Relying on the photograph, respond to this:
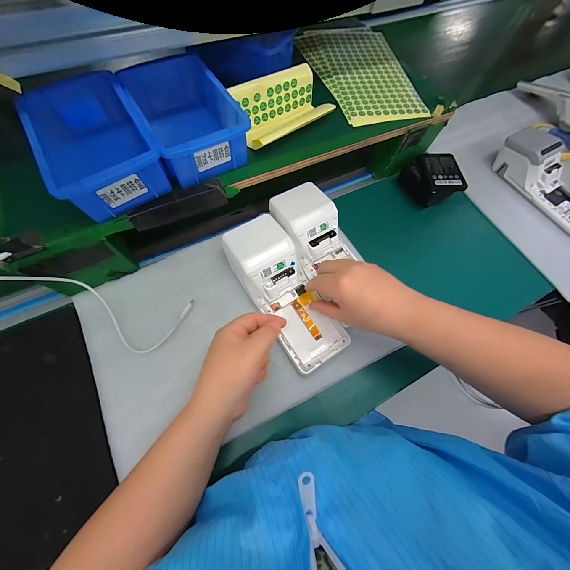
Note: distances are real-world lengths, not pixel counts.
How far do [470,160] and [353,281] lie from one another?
1.480 feet

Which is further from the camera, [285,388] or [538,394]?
[285,388]

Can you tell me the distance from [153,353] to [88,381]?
0.073 metres

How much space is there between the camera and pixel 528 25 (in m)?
0.934

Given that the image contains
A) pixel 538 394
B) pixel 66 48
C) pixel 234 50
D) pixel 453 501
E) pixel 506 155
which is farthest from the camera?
pixel 506 155

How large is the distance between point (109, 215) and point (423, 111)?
0.432 m

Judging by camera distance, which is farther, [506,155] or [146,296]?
[506,155]

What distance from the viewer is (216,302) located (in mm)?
350

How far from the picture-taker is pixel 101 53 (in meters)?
0.283

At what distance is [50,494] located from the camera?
0.254 m

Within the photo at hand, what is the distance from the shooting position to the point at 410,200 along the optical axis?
1.468ft

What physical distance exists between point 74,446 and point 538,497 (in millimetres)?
399

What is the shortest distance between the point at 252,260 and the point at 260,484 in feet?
0.705

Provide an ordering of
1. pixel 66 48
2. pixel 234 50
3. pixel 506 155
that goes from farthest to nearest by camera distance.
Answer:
pixel 506 155 → pixel 234 50 → pixel 66 48

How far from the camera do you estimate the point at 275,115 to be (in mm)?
337

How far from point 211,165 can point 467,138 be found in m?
0.533

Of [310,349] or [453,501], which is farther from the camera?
[310,349]

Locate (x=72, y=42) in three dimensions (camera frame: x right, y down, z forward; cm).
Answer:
(-22.5, -25.8, 27.1)

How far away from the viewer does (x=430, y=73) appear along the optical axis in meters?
1.197

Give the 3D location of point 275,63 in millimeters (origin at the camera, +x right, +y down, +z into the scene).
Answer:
(-13, -296, 341)

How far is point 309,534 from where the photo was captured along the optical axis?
0.463ft

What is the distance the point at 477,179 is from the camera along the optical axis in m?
0.489

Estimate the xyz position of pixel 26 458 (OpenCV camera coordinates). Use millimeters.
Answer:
(-277, 186, 273)
